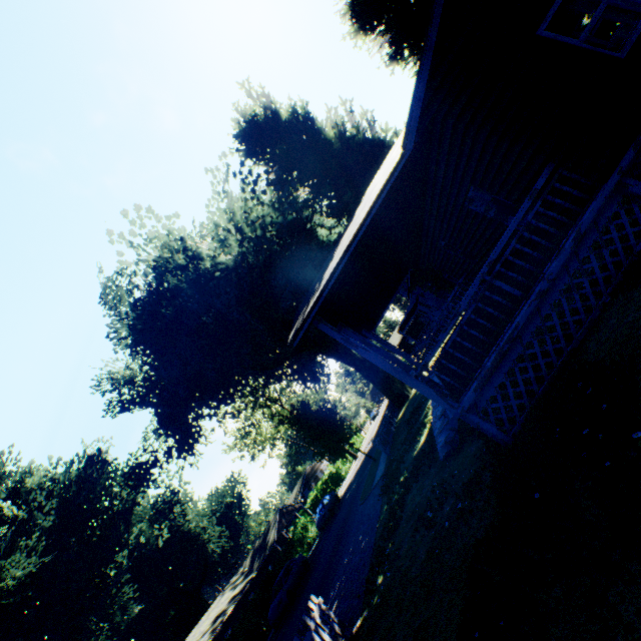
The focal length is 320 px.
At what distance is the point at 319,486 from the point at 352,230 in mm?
51459

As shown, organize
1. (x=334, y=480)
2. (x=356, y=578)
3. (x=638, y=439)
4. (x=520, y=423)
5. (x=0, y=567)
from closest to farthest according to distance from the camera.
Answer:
1. (x=638, y=439)
2. (x=520, y=423)
3. (x=356, y=578)
4. (x=0, y=567)
5. (x=334, y=480)

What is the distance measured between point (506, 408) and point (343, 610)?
783cm

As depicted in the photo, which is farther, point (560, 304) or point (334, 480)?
point (334, 480)

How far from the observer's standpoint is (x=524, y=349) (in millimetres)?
5969

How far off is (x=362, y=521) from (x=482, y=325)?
429 inches

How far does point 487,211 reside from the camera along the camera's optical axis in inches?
360

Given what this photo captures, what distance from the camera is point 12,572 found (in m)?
19.8

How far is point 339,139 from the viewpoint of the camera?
18.3m

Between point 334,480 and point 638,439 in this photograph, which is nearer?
point 638,439

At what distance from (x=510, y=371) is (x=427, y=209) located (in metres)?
6.04

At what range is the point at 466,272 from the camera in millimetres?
15539

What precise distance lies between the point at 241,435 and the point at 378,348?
1942 inches

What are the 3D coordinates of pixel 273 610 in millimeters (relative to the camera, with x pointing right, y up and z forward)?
(-2938, -18292, 20219)

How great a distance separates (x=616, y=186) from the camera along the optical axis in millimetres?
5703

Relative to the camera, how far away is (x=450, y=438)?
28.7ft

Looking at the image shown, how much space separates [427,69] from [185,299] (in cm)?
2349

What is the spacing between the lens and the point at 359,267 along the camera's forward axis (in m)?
8.03

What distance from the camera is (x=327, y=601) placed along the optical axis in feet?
39.9

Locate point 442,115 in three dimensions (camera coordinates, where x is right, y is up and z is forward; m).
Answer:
(2.49, 4.20, 6.57)

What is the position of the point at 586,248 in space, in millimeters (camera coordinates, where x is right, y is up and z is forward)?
(4829, 1300, 5820)

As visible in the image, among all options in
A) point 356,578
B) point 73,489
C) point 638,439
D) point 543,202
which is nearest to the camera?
point 638,439
